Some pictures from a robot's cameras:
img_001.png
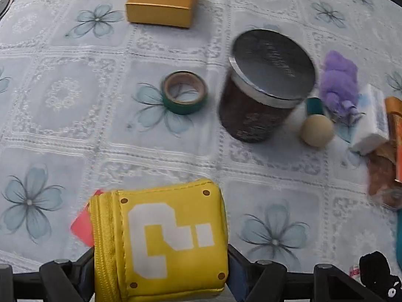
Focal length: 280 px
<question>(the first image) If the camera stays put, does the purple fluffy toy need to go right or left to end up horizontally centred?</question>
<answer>Left.</answer>
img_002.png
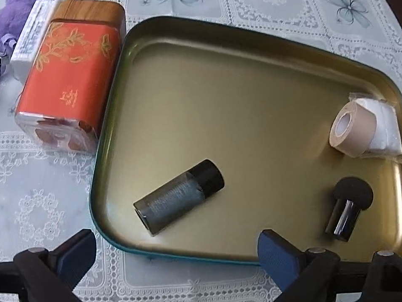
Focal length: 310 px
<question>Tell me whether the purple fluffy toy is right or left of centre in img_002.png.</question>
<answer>Left.</answer>
